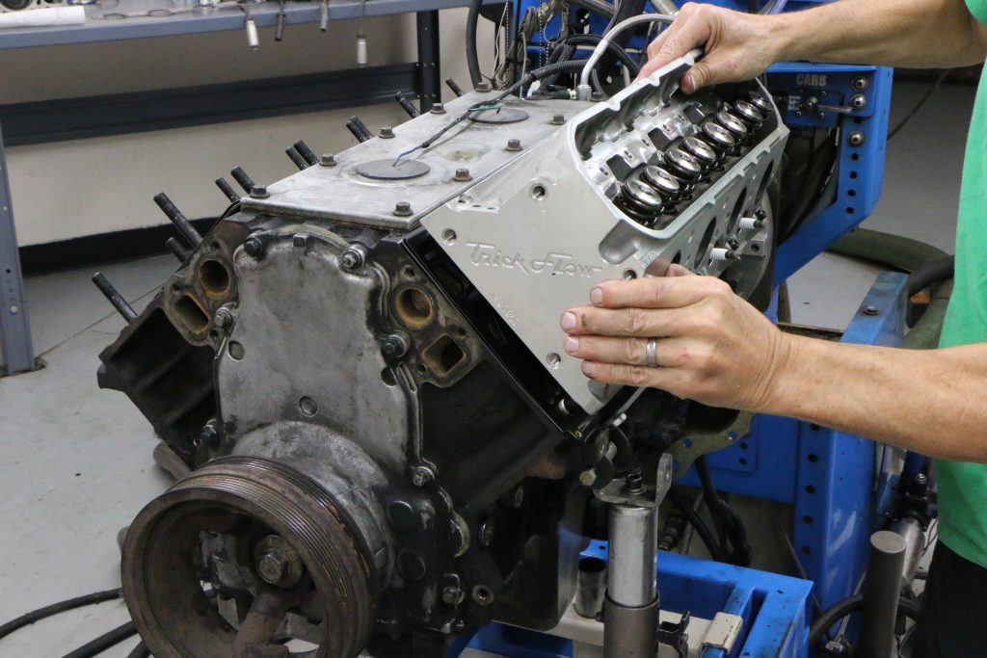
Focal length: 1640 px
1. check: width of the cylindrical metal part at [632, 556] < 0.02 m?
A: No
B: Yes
A
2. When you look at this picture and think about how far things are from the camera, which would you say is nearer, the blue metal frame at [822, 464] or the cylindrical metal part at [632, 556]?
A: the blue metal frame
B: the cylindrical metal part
B
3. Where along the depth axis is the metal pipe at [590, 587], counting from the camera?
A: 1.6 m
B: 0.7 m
A
